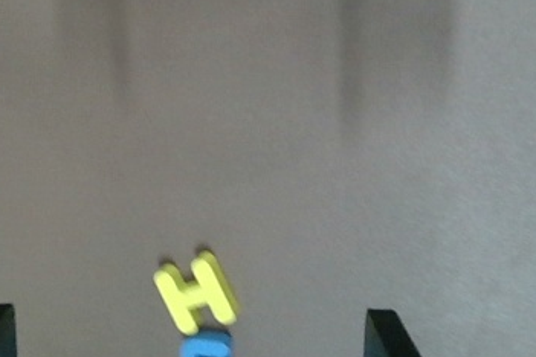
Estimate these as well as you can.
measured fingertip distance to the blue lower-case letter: 120 mm.
